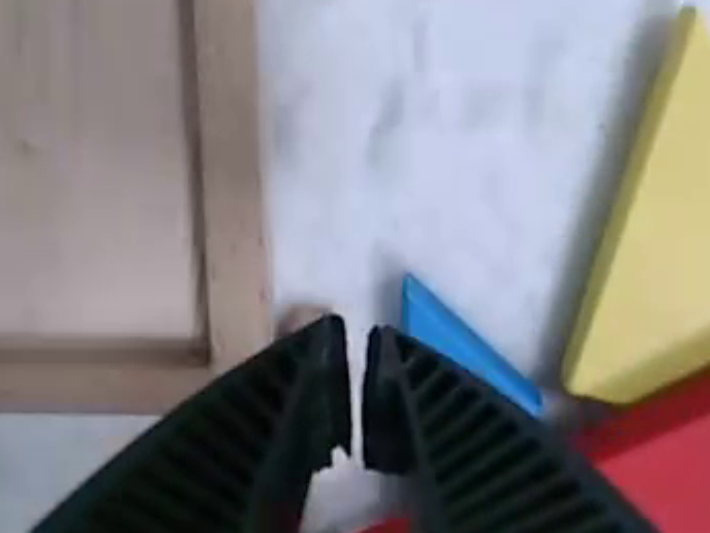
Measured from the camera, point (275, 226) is 171 mm away.
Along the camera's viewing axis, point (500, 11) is 158 mm out.
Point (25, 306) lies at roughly 178 mm from the camera.
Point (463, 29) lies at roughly 160 mm from the camera.
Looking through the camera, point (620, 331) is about 160 mm away.
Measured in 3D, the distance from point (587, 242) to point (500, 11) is 44 mm.
